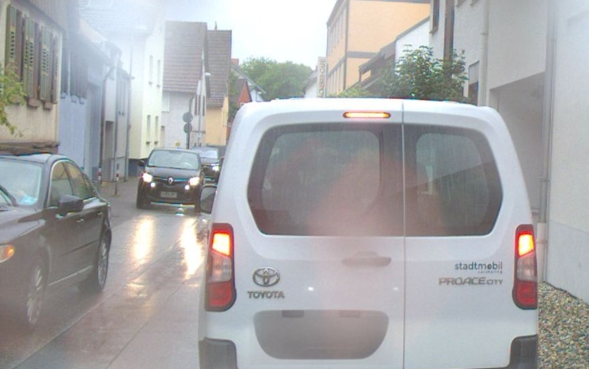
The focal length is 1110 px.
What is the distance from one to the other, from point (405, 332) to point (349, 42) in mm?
49224

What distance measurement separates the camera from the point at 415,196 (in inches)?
217

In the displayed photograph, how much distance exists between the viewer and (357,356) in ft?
17.9

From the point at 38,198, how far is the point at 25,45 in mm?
12559

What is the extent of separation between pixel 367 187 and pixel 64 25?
75.7ft

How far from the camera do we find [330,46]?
7322cm

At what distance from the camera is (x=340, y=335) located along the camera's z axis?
548 cm

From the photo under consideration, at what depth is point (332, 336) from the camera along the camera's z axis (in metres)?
5.43

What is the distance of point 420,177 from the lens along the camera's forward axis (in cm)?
551

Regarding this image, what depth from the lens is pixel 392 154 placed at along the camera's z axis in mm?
5474

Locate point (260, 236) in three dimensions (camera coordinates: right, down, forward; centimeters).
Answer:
(-16, 24, 548)

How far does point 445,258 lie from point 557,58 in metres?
8.72

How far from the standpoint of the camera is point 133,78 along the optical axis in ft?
158

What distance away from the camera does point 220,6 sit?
5.49 metres

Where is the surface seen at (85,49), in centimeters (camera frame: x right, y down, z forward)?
(-669, -419, 3686)

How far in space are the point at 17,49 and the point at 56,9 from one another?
3.96 metres

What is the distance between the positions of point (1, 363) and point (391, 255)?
13.4 feet

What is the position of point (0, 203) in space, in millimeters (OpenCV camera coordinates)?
(-2316, 143, 9217)
